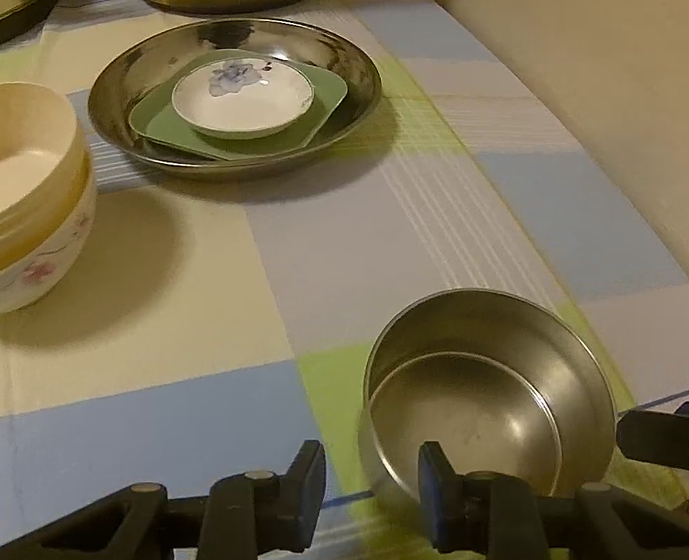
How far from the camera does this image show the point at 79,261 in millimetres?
286

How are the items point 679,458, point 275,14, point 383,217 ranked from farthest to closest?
point 275,14 → point 383,217 → point 679,458

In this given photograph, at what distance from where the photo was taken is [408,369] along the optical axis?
0.258 metres

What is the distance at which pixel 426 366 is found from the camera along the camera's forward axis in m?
0.260

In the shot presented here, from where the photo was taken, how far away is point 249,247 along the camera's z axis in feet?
0.999

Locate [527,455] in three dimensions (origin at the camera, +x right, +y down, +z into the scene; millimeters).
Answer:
(91, 87, 239)

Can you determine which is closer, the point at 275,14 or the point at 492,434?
the point at 492,434

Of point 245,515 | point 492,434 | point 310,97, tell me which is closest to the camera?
point 245,515

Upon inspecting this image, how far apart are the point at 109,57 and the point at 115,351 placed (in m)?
0.332

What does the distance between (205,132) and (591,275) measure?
280 millimetres

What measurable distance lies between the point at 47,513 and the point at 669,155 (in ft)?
1.533

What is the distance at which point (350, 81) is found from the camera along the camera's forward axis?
0.392m

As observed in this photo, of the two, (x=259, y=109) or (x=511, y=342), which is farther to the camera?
(x=259, y=109)

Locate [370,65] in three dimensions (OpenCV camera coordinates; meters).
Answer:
(0.019, -0.169, 0.384)

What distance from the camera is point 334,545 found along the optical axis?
0.206 m

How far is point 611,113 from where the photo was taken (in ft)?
1.281

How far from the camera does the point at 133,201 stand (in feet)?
1.048

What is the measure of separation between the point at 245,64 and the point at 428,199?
19.0 cm

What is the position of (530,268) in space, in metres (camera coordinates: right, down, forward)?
(0.119, -0.009, 0.320)

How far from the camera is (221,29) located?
41.6 cm

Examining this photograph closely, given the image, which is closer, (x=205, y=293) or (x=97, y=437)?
(x=97, y=437)

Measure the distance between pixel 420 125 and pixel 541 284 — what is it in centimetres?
16.7

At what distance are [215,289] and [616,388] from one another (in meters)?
0.238
